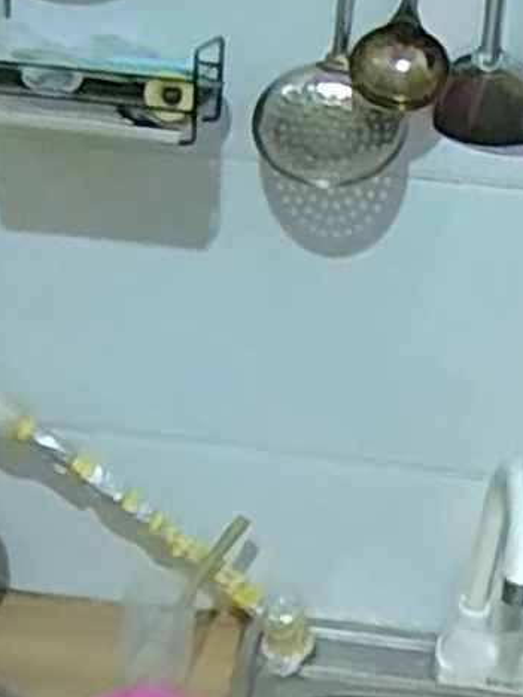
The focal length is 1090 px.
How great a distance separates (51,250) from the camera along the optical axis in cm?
99.6

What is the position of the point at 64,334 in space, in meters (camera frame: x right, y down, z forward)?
(-0.184, -0.014, 1.032)

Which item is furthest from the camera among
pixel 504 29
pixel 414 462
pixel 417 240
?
pixel 414 462

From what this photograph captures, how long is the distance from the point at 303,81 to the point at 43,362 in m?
0.36

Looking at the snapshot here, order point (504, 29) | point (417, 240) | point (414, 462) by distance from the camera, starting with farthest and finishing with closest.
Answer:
point (414, 462) > point (417, 240) > point (504, 29)

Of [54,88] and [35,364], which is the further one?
[35,364]

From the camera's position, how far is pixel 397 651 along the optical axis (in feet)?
3.62

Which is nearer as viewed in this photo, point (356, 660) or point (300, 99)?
point (300, 99)

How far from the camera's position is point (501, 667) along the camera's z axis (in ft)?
3.49

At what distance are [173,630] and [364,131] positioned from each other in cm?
48.7

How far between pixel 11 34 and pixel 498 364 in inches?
21.47

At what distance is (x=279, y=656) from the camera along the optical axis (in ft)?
3.49

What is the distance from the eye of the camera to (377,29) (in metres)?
0.91

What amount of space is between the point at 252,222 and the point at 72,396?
0.24 meters

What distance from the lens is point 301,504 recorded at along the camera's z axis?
1124 mm

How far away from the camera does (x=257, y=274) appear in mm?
1035

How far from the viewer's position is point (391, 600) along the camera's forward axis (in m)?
1.12

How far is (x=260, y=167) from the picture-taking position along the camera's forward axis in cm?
96.2

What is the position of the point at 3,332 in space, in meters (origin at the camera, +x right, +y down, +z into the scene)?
(-0.238, -0.016, 1.020)

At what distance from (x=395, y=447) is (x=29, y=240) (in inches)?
16.26

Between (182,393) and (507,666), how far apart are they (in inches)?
16.01

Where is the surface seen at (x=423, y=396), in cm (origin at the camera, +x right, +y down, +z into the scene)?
(16.1, 4.7, 107.7)
